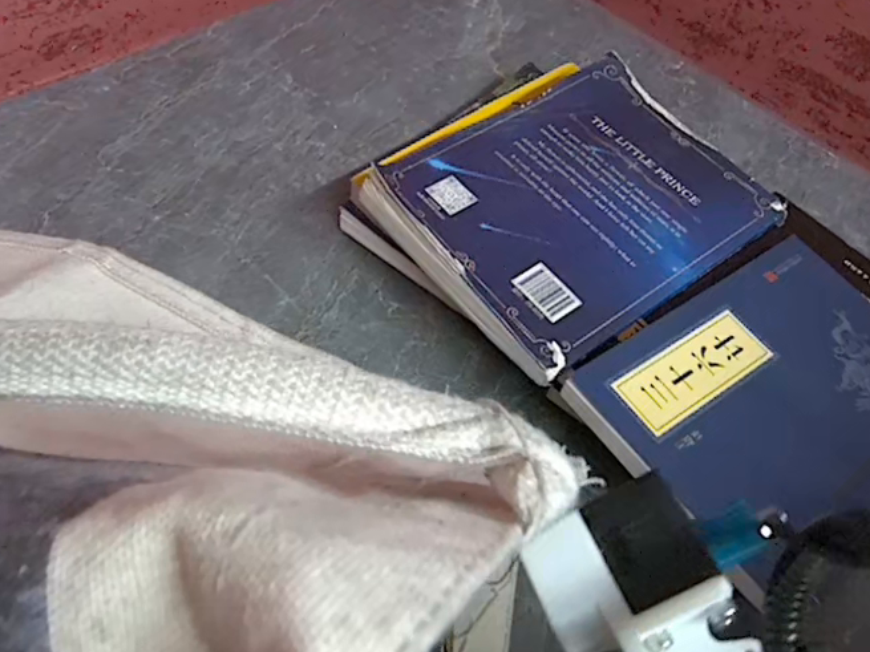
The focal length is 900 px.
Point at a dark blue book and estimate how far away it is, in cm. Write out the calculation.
Location: (581, 205)
Edges: (519, 107), (660, 306)
Apparent size = √((660 - 519)² + (306 - 107)²) = 244 px
Physical size ≈ 14.3 cm
Depth = focal length · physical size / apparent size = 900 · 14.3 / 244 = 52.7 cm
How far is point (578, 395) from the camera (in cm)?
42.5
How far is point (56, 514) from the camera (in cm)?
13.0
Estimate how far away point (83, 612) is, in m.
0.12
